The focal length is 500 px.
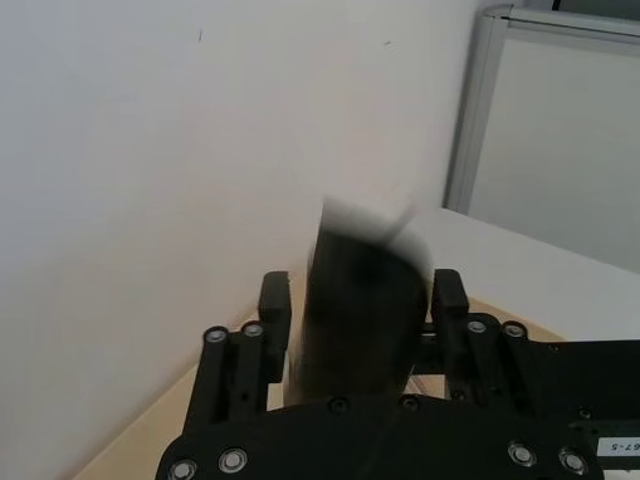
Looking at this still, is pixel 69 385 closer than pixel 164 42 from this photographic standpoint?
No

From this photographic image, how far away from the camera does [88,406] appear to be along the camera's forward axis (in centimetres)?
28.6

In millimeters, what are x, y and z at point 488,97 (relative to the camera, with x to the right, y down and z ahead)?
(238, -202, 688)

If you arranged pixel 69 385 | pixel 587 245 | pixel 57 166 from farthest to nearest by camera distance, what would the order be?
pixel 587 245, pixel 69 385, pixel 57 166

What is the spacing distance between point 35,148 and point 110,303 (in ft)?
0.318

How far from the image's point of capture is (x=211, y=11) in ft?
0.856

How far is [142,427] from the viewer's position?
31.6cm

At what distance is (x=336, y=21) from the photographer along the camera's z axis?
0.362 meters

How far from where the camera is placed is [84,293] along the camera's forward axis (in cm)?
25.6

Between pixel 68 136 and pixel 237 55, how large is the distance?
110 mm

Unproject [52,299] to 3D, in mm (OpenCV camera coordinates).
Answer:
(-128, 29, 241)

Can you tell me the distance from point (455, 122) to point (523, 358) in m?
0.637

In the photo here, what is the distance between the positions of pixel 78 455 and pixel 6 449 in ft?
0.165

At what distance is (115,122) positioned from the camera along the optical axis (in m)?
0.235

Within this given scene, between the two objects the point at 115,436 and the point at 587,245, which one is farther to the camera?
the point at 587,245

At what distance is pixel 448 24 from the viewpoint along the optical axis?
0.562 m

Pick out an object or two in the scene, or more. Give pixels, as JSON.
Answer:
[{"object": "bag", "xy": [367, 314]}]

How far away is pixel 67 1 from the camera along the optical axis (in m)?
0.198
